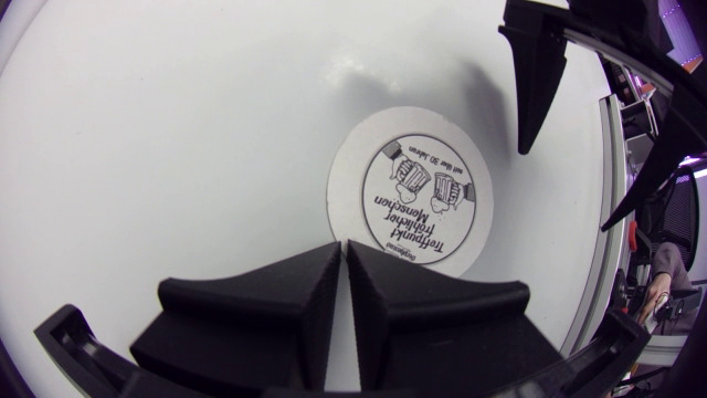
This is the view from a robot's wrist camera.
In this image, the depth of pixel (273, 205) is roughly 11.3 centimetres.
The nearer to the camera, of pixel (507, 179) and pixel (255, 257), is pixel (255, 257).
In camera coordinates, pixel (465, 324) has a depth of 4.4 centimetres.
From the look of it, pixel (439, 150) is 13.3 centimetres from the camera.
In the real scene, pixel (439, 150) and pixel (273, 205) are separated by 9.3 centimetres, point to point.
The direct distance between pixel (507, 179) and pixel (465, 324) works out to 13.4 centimetres.
The distance of pixel (271, 76) from pixel (255, 257) is about 9.1 centimetres.
The distance from the camera to pixel (271, 76) comes out to 12.2 centimetres.
